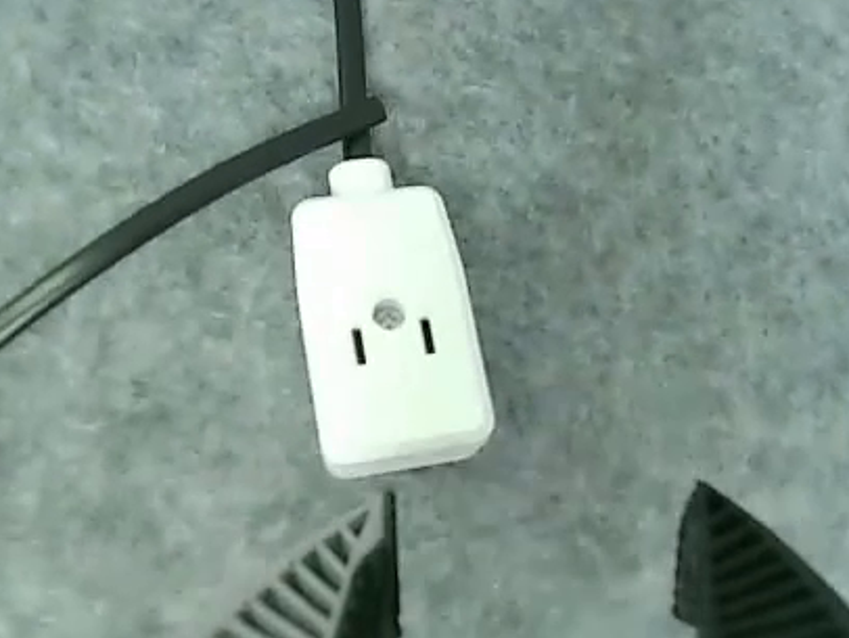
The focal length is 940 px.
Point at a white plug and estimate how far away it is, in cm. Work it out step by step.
Pixel: (400, 390)
Edge pixels: (364, 159), (412, 467)
Size in the image = √((412 − 364)² + (467 − 159)²) = 312 px
True size ≈ 5.6 cm
Distance = focal length × true size ÷ size in the image = 940 × 5.6 ÷ 312 = 16.9 cm
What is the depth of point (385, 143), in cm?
18.3
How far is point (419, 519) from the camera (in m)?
0.184
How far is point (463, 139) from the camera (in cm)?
18.6
